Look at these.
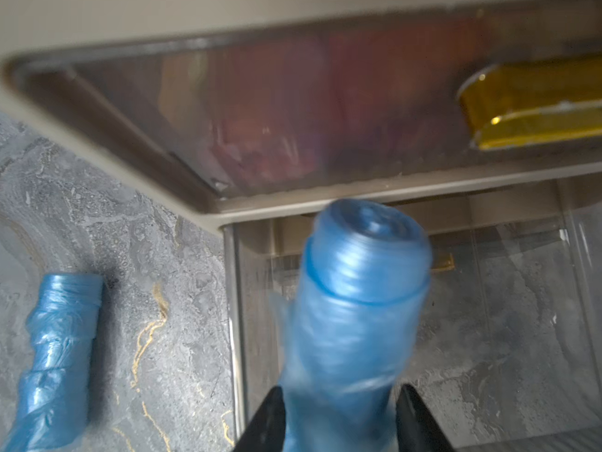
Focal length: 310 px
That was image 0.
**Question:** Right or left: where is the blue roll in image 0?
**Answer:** left

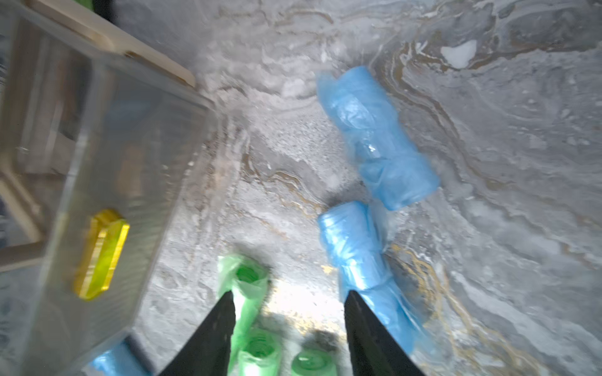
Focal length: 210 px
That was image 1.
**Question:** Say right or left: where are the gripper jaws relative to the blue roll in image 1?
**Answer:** left

